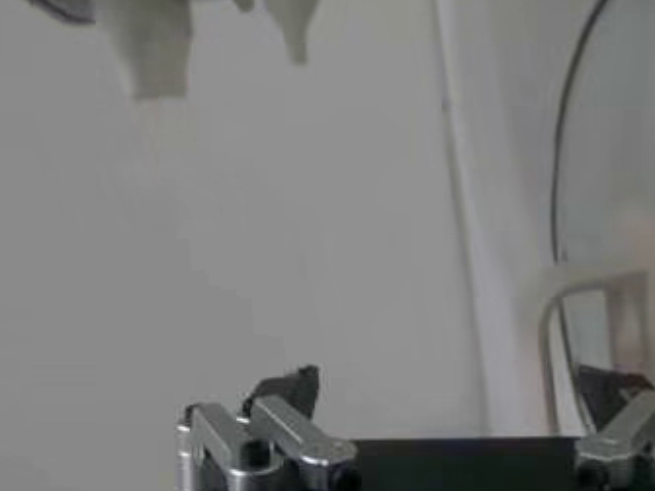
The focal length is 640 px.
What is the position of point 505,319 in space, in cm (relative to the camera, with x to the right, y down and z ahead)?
(14.0, 5.8, 49.3)

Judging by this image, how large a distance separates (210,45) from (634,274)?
0.425 m

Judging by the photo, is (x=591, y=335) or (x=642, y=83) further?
(x=591, y=335)

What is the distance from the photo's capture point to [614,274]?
28.1cm

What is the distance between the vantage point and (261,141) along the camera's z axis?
23.07 inches

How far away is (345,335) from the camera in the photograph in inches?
24.37

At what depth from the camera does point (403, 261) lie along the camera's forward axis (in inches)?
23.87

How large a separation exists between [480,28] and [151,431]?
18.45 inches

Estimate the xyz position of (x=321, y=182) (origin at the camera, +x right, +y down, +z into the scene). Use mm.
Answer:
(-4, -57, 593)

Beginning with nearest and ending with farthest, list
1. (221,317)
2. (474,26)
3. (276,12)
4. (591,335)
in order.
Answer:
(276,12), (591,335), (474,26), (221,317)

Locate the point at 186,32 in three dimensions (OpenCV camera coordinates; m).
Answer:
(-0.059, -0.091, 0.280)

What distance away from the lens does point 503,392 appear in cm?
53.6

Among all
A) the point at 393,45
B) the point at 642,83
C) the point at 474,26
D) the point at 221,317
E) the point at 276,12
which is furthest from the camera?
the point at 221,317

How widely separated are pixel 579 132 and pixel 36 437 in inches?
22.31

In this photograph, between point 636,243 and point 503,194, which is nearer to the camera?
point 636,243

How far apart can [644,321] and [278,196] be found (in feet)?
1.257

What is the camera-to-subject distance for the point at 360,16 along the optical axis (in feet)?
1.860

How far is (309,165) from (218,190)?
8.5cm

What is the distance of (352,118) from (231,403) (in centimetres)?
29.2

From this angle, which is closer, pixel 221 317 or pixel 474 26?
pixel 474 26

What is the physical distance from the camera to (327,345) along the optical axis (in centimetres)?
62.1

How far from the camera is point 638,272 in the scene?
0.266m

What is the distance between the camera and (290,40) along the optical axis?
0.851ft
